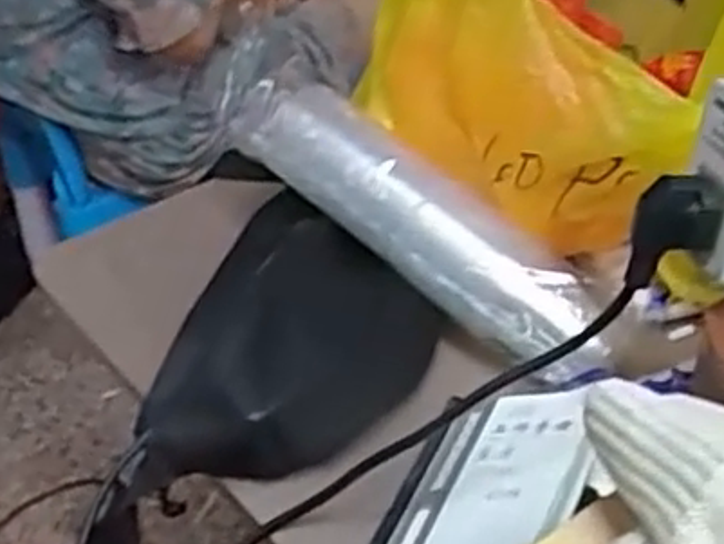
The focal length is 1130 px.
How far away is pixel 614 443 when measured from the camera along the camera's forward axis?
1.210ft

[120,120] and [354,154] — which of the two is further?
[120,120]

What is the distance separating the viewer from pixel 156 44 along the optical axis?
1190mm

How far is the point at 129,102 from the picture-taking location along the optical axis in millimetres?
1285

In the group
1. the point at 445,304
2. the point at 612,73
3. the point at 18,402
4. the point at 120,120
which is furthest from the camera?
the point at 18,402

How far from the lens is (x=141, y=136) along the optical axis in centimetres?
131.9

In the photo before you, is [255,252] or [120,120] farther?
[120,120]

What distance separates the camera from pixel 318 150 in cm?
72.2

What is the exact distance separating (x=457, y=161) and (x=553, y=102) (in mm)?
83

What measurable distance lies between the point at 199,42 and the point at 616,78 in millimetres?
653

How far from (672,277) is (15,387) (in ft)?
3.349

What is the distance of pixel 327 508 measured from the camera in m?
0.608

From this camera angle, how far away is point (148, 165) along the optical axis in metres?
1.342

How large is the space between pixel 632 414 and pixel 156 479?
13.43 inches

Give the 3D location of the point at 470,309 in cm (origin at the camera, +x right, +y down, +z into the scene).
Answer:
(6.6, 2.3, 68.8)

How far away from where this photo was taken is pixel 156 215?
860mm

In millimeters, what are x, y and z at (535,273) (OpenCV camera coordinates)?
(103, 1, 670)

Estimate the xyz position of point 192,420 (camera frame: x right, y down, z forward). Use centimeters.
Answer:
(-9.3, 8.1, 62.9)

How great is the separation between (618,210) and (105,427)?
0.890m

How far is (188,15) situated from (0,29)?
20.0 centimetres

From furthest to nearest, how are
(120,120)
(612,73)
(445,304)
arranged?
(120,120), (445,304), (612,73)

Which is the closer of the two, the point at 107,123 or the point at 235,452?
the point at 235,452

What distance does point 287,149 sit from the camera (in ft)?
2.392
